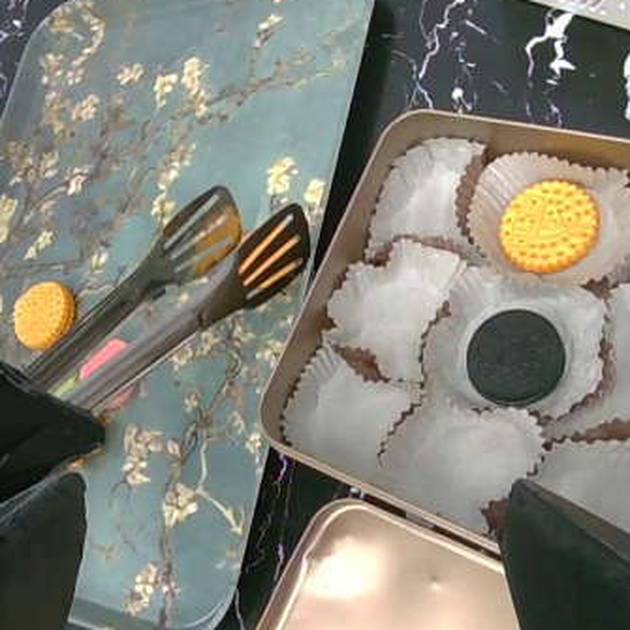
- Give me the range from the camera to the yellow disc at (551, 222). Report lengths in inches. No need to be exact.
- 14in or so.
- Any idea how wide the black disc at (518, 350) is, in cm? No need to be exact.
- Approximately 5cm.
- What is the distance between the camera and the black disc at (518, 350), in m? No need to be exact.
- Its depth is about 0.35m.
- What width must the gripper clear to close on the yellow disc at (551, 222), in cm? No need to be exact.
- My estimate is 5cm.
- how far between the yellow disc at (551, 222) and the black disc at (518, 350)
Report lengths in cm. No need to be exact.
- ~7cm
